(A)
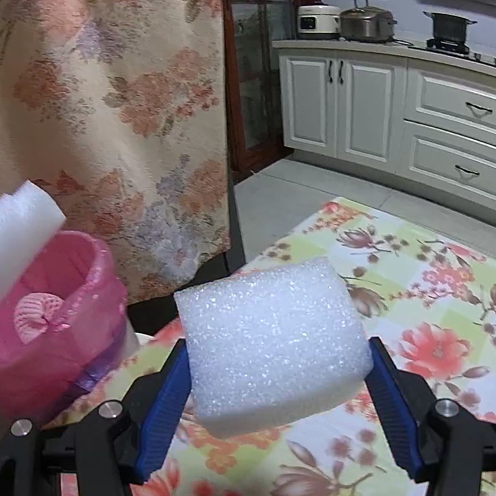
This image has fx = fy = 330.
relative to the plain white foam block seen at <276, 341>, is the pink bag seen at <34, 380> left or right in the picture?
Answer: left
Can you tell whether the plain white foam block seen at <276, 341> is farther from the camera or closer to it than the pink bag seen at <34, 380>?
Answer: closer
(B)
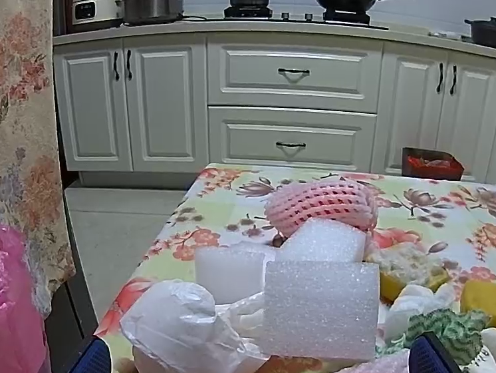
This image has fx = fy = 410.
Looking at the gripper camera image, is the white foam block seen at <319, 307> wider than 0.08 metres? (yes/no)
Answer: No
